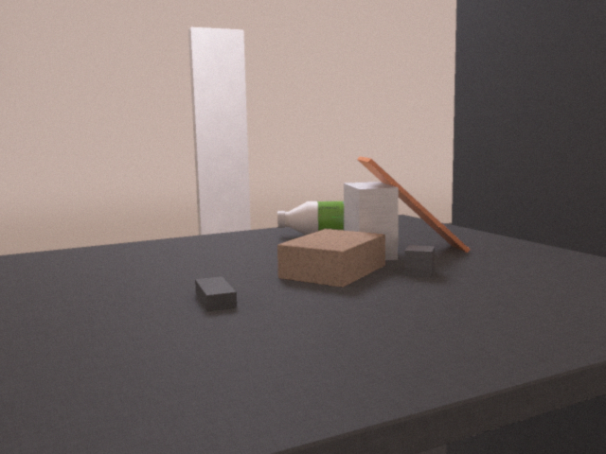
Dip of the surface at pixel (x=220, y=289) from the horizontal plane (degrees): 2 deg
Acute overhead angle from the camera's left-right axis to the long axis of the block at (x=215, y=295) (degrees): 70 deg
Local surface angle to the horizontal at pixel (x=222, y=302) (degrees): 90 deg
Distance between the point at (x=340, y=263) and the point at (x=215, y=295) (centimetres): 16.1 centimeters
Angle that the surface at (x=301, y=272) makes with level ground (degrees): 90 deg
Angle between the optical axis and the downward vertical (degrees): 80 deg
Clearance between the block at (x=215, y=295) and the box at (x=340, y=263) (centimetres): 8.3 centimeters
